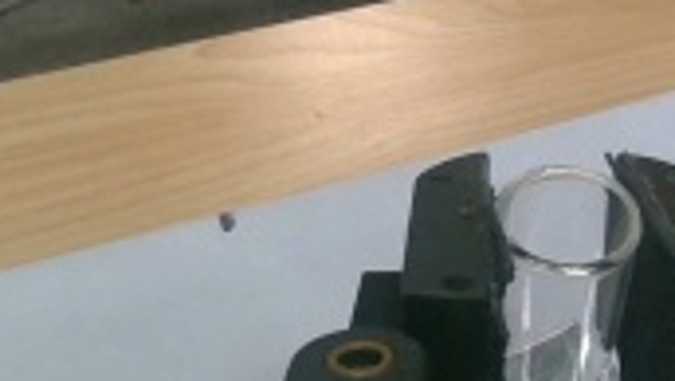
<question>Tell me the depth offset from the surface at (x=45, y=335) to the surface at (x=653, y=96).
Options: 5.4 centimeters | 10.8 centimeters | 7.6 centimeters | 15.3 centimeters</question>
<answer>7.6 centimeters</answer>
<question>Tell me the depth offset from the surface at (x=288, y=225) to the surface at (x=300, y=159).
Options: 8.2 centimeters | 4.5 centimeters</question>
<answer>4.5 centimeters</answer>
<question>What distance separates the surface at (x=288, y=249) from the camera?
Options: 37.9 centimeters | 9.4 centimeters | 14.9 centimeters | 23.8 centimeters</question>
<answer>23.8 centimeters</answer>
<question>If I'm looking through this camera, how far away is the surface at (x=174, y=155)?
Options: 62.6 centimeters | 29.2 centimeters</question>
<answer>29.2 centimeters</answer>
